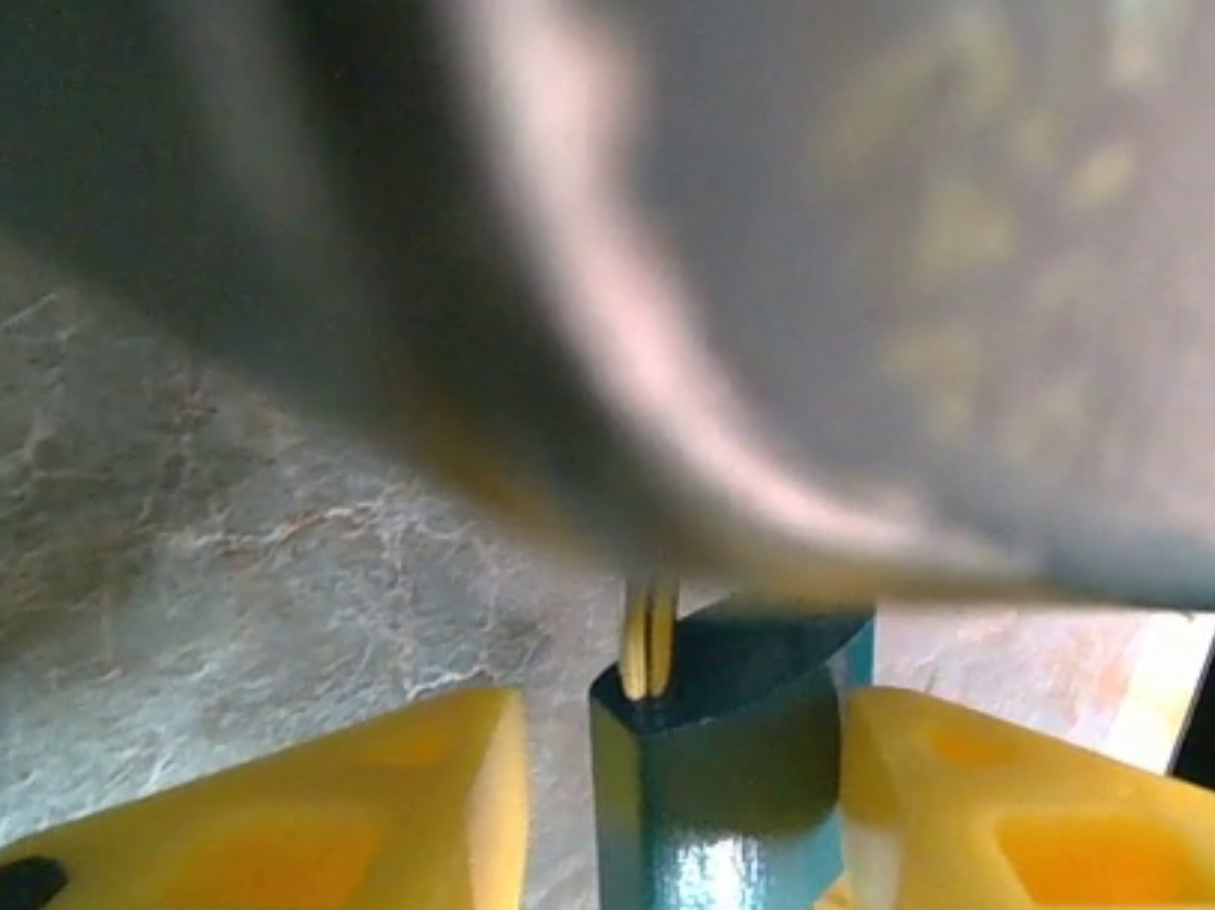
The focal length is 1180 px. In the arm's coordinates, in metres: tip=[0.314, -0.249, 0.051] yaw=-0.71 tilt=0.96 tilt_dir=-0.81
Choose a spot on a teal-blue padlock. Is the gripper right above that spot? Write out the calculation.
Teal-blue padlock: at (719, 710)
Spot straight below the gripper: (682, 743)
Error right in the image ≈ -0.002 m
Error up in the image ≈ 0.008 m
Image right, in the arm's axes = (cos(yaw), sin(yaw)) = (cos(-0.71), sin(-0.71)) = (0.758, -0.652)
Image up, in the arm's axes = (-sin(yaw), cos(yaw)) = (0.652, 0.758)
Move = error right · image right + error up · image up = -0.002 · (0.758, -0.652) + 0.008 · (0.652, 0.758) = (0.004, 0.007) m
Target = tip + move = (0.314, -0.249) + (0.004, 0.007) = (0.318, -0.242) m
Length of the move = √(0.004² + 0.007²) = 0.008 m
Lined up (within 0.02 m)? 0.008 < 0.02, so yes
